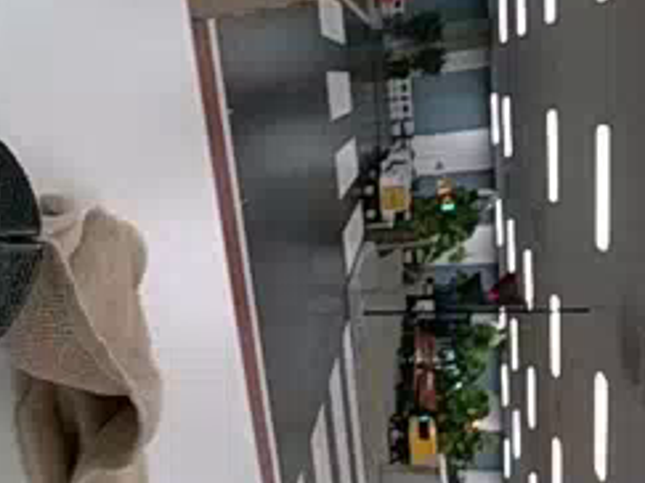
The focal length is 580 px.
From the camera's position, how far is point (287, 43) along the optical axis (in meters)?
4.772

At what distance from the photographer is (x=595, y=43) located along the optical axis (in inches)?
244.46

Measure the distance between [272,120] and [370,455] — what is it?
5188 mm

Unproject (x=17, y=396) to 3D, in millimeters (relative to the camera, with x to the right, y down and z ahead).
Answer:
(-202, 103, 355)

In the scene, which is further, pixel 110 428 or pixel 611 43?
pixel 611 43

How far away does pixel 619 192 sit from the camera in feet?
18.822

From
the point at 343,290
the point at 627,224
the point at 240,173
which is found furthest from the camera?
the point at 343,290

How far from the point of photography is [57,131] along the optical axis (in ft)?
1.292

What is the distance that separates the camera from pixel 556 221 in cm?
862.9

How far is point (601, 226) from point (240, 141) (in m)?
4.438

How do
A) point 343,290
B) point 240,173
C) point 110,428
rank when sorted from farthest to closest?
point 343,290, point 240,173, point 110,428

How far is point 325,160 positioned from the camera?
617.2 cm

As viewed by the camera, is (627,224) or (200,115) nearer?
(200,115)

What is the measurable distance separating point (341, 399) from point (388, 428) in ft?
13.277

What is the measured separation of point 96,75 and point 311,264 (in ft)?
15.509

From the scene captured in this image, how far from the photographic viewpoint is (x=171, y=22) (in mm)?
573

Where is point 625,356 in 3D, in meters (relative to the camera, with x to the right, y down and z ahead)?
(2.799, 1.085, 5.868)

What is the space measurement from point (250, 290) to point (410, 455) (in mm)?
6814

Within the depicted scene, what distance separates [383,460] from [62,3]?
970.7 centimetres

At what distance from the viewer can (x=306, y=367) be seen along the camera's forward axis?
15.312 ft

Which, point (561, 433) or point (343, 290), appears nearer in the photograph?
point (343, 290)

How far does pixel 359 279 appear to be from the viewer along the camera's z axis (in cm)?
750.2

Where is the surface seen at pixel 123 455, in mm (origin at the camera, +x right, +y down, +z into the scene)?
(-115, 124, 320)
